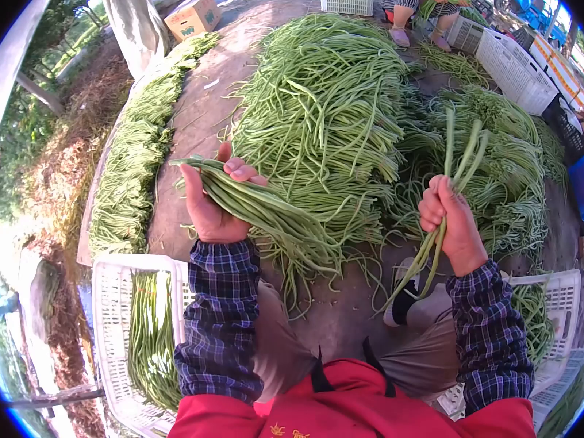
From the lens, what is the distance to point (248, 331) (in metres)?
0.269

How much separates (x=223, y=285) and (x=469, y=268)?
0.331 m

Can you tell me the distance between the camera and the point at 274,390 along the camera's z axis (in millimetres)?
333

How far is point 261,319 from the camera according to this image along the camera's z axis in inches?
12.51

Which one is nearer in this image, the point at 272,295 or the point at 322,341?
the point at 272,295

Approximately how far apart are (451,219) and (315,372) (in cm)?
35.9

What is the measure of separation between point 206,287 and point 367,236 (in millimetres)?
579

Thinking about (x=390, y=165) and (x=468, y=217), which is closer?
(x=468, y=217)

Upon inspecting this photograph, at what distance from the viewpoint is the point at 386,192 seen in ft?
2.196

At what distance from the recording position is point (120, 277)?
0.654 metres

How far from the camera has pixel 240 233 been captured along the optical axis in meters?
0.280

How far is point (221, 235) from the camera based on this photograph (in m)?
0.270

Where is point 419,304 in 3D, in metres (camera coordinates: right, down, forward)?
(0.323, 0.218, 0.475)

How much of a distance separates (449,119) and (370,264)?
70.1 centimetres

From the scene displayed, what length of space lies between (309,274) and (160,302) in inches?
20.33

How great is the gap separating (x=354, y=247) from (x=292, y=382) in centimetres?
49.1

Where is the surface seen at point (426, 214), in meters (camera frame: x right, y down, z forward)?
(0.191, -0.007, 0.280)

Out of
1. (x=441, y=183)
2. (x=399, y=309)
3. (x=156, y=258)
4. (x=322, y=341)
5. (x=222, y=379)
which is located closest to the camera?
(x=222, y=379)

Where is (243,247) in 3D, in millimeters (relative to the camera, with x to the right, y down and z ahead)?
(-61, 36, 280)

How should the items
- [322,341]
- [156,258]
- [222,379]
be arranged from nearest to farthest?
[222,379] < [322,341] < [156,258]

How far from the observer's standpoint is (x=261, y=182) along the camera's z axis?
27.6 centimetres

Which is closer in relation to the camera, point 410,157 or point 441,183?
point 441,183

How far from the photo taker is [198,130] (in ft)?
3.497
